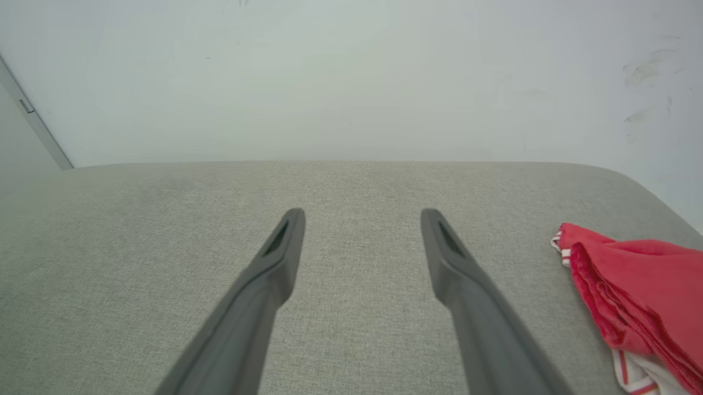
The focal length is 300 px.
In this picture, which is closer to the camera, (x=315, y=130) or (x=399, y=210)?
(x=399, y=210)

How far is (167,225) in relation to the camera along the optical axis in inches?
14.57

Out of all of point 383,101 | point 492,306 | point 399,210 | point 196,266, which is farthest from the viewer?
point 383,101

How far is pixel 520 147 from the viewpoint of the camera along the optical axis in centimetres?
61.1

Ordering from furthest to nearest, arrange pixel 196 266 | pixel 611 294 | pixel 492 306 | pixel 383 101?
pixel 383 101 > pixel 196 266 > pixel 611 294 > pixel 492 306

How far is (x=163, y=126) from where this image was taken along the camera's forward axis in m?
0.723

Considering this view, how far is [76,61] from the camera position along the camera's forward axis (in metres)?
0.663

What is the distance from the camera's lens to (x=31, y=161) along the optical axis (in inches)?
29.83

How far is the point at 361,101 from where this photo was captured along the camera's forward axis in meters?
0.608

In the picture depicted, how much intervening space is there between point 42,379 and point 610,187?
2.166 feet

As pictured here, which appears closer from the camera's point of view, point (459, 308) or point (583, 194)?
point (459, 308)

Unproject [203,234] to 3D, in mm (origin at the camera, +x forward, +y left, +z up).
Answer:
(349, 175, -44)

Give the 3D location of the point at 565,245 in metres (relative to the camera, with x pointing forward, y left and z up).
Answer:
(0.277, -0.209, -0.047)

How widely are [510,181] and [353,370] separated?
333 millimetres

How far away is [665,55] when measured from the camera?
478 millimetres

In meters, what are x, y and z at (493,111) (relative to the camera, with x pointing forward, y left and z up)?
(0.580, -0.285, 0.173)

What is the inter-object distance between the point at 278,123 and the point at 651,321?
659mm

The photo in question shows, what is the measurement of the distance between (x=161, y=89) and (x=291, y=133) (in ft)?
1.027

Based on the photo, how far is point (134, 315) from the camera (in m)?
0.266

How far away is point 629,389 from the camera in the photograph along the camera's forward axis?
0.596 feet

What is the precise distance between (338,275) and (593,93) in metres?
0.601

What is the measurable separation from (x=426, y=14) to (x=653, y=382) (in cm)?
55.9

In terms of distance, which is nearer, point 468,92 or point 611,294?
point 611,294
